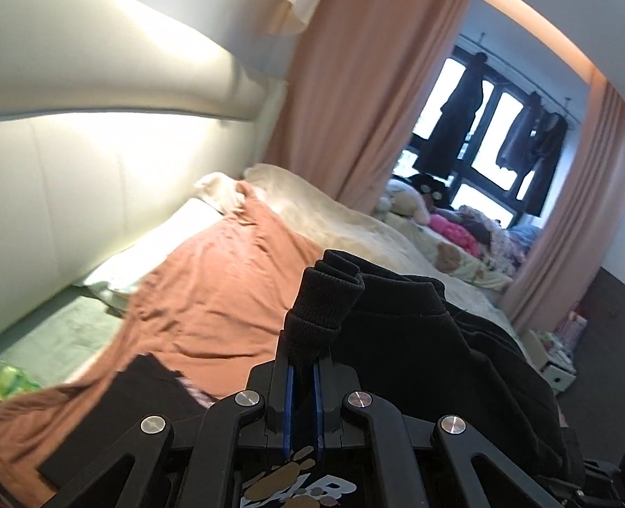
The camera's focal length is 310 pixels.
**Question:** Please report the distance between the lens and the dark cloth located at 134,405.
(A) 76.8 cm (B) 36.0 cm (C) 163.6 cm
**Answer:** (B) 36.0 cm

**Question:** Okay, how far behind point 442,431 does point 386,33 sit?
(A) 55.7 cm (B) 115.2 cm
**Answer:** (B) 115.2 cm

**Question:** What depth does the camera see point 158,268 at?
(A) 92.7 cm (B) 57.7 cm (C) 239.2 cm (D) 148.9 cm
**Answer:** (B) 57.7 cm

